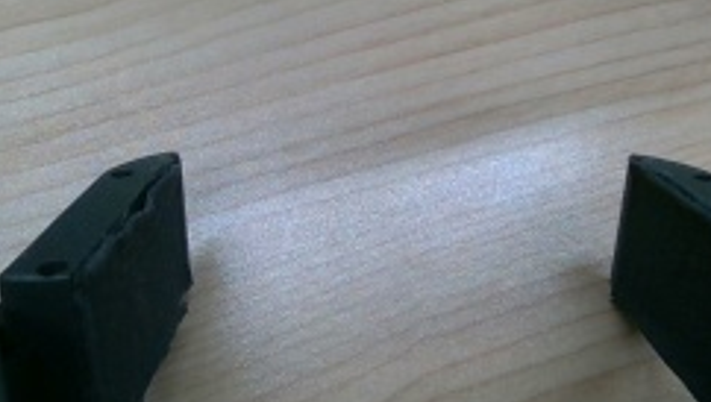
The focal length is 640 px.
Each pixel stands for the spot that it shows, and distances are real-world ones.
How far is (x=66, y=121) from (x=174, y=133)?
21mm

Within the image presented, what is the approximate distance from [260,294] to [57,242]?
0.044 meters

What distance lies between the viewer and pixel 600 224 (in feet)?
0.370

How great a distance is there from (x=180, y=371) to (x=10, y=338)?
0.040m

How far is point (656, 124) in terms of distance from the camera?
0.122 meters

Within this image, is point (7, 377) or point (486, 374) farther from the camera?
point (486, 374)

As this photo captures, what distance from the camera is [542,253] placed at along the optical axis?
0.110 metres

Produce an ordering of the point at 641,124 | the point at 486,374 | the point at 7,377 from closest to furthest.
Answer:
the point at 7,377 → the point at 486,374 → the point at 641,124

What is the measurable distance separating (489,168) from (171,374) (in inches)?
2.54

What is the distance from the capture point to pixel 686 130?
12.1 cm

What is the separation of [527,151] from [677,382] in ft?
0.147

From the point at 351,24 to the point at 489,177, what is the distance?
1.71 inches

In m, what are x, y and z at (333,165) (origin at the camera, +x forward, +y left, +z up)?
(0.117, 0.004, 0.007)

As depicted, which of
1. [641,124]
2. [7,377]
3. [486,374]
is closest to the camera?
[7,377]

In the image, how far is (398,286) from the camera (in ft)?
0.351

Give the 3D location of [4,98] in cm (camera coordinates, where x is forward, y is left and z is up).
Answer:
(12.1, 6.8, 2.0)

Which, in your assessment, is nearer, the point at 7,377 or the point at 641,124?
the point at 7,377

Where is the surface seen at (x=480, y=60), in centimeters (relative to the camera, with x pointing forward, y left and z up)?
(12.8, -2.5, 2.9)

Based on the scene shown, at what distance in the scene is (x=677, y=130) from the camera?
12.1cm

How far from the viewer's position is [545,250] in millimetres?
110

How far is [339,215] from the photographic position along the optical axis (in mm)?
112

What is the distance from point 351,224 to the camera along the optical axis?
4.39 inches

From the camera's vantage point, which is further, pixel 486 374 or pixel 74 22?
pixel 74 22
